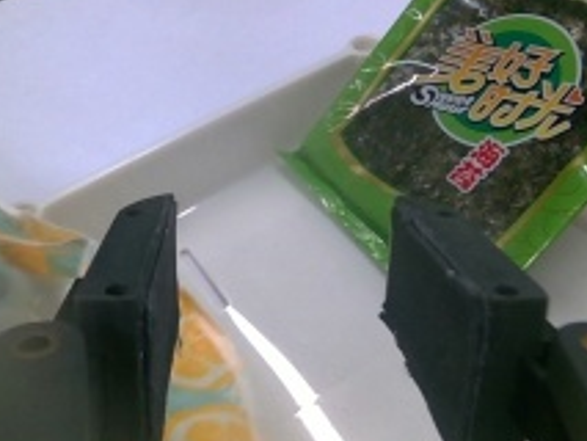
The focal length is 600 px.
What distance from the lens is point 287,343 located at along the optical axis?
8.18 inches

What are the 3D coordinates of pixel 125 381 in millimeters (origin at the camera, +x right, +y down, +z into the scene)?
(-21, 20, 72)

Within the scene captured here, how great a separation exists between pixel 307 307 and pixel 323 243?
29 millimetres

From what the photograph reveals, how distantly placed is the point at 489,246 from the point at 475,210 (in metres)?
0.124

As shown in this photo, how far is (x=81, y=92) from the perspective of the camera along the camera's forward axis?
322 millimetres

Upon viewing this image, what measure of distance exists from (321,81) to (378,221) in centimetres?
7.1

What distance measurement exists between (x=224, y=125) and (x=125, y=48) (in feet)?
0.485

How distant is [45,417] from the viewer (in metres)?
0.055

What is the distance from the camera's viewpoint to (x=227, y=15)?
363 millimetres

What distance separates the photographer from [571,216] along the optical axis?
19.0 centimetres

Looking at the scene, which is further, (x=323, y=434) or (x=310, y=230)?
(x=310, y=230)

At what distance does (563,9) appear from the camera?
0.210 m

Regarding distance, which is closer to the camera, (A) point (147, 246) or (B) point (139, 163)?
(A) point (147, 246)

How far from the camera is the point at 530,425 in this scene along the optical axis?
0.073 metres

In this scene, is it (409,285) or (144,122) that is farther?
(144,122)

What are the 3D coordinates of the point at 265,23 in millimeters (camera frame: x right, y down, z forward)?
(-17, -116, 350)

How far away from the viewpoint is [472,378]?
7.5 centimetres
